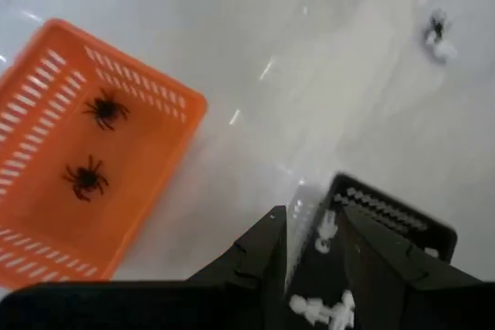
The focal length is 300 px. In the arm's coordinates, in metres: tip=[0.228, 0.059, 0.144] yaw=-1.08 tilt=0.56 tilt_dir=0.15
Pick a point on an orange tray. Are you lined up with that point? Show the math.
Orange tray: at (61, 235)
Where the gripper would land: (264, 219)
Error right in the picture ~ -0.151 m
Error up in the picture ~ -0.012 m
Picture right, in the arm's axes = (cos(yaw), sin(yaw)) = (cos(-1.08), sin(-1.08)) = (0.471, -0.882)
Picture up, in the arm's axes = (-sin(yaw), cos(yaw)) = (0.882, 0.471)
Move = error right * picture right + error up * picture up = -0.151 * (0.471, -0.882) + (-0.012) * (0.882, 0.471) = (-0.082, 0.128) m
Target = tip + move = (0.228, 0.059) + (-0.082, 0.128) = (0.146, 0.187) m
Distance to move = sqrt((-0.082)**2 + 0.128**2) = 0.152 m
Lined up (within 0.02 m)? 0.152 >= 0.02, so no
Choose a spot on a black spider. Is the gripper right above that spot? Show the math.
Black spider: at (86, 179)
Where the gripper would land: (264, 219)
Error right in the picture ~ -0.138 m
Error up in the picture ~ 0.030 m
Picture right, in the arm's axes = (cos(yaw), sin(yaw)) = (cos(-1.08), sin(-1.08)) = (0.471, -0.882)
Picture up, in the arm's axes = (-sin(yaw), cos(yaw)) = (0.882, 0.471)
Move = error right * picture right + error up * picture up = -0.138 * (0.471, -0.882) + 0.030 * (0.882, 0.471) = (-0.039, 0.136) m
Target = tip + move = (0.228, 0.059) + (-0.039, 0.136) = (0.189, 0.195) m
Distance to move = sqrt((-0.039)**2 + 0.136**2) = 0.141 m
Lined up (within 0.02 m)? 0.141 >= 0.02, so no
